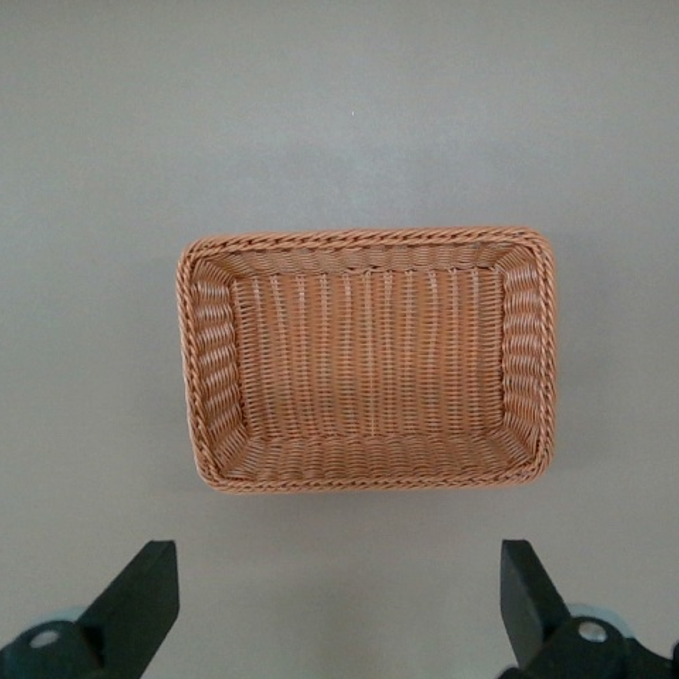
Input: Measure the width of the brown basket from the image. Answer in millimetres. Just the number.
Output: 237
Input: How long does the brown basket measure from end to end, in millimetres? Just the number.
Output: 339
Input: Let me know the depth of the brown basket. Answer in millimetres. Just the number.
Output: 565
